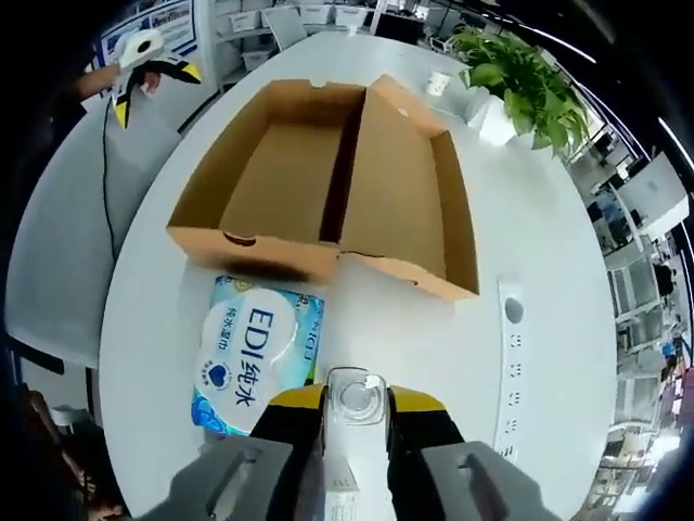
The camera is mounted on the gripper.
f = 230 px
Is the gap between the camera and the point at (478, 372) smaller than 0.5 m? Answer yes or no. yes
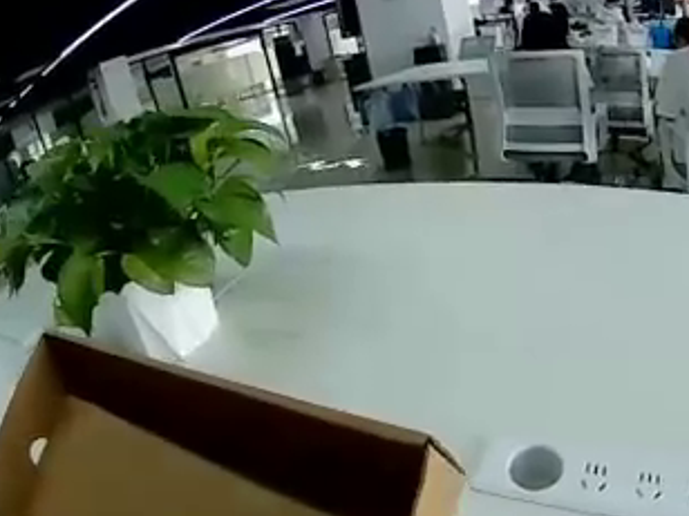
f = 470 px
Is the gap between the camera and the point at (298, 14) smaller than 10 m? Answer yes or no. yes
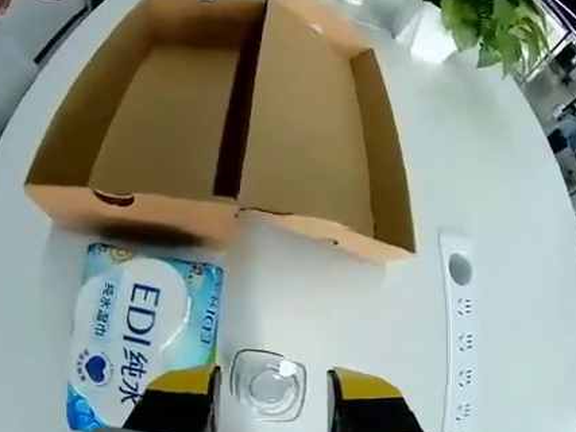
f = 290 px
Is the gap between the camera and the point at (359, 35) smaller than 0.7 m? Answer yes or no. yes
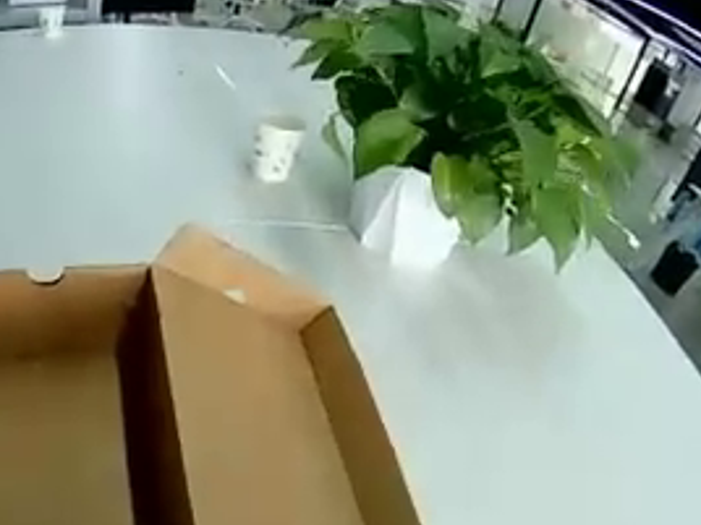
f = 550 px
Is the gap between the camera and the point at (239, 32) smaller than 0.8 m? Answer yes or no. no
